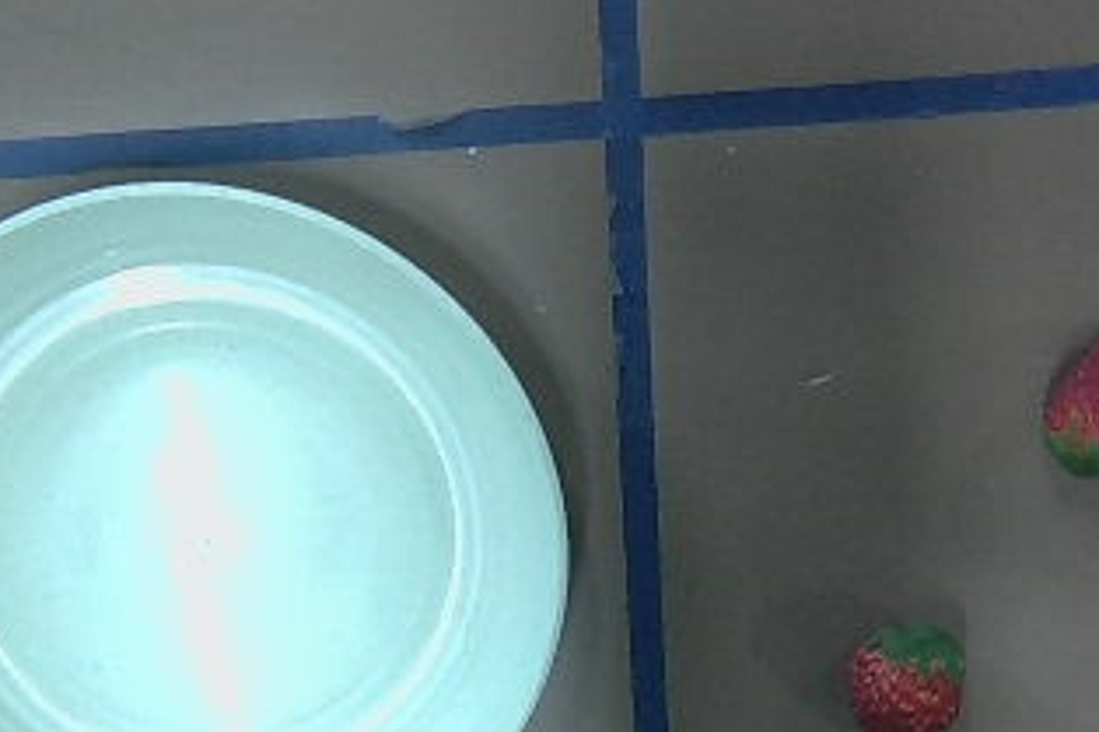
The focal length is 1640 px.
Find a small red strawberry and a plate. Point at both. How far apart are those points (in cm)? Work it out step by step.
Small red strawberry: at (904, 677), depth ≈ 44.6 cm
Plate: at (194, 513), depth ≈ 44.8 cm
Gap across the image ≈ 19.9 cm
Depth gap = 44.8 - 44.6 = 0.2 cm
Distance = √(gap across the image² + depth gap²) = √(19.9² + 0.2²) = 19.9 cm
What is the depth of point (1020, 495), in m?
0.461
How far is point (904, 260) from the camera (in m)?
0.441
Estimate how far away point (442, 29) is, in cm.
42.2
